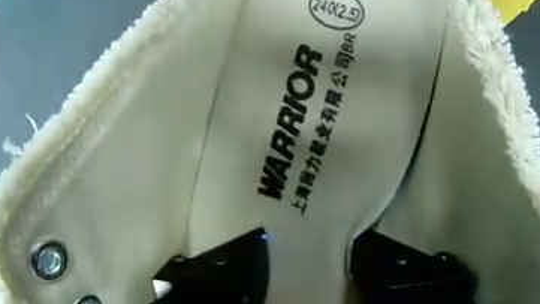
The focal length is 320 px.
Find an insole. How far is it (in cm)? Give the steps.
Position in the image: (328, 74)
Edges: (208, 129), (398, 183)
Apparent span = sqrt((398 - 208)^2 + (183 - 129)^2) = 198 px
Real span ≈ 6.4 cm
Depth = focal length * real span / apparent span = 320 * 6.4 / 198 = 10.3 cm
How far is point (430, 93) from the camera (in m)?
0.090
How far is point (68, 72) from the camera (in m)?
0.164
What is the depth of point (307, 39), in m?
0.094
